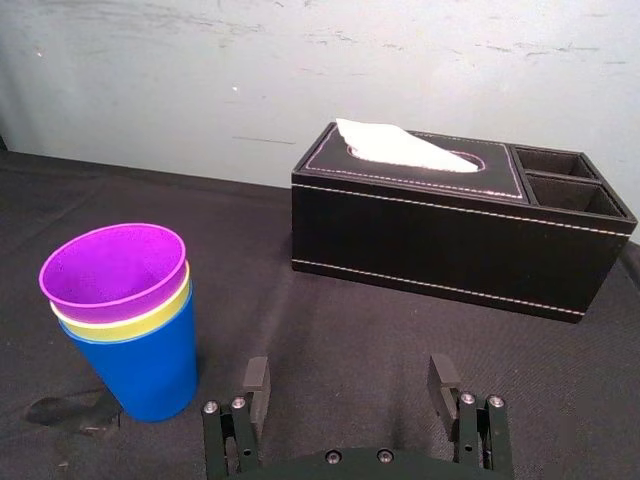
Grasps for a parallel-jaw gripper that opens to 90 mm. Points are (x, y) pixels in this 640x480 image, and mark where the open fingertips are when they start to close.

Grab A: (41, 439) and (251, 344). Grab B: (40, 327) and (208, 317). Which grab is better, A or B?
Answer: B

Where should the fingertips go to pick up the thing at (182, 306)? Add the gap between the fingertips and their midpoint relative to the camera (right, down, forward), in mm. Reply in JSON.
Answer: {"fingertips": [[35, 337], [211, 278]], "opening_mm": 86, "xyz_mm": [-100, 31, 203]}

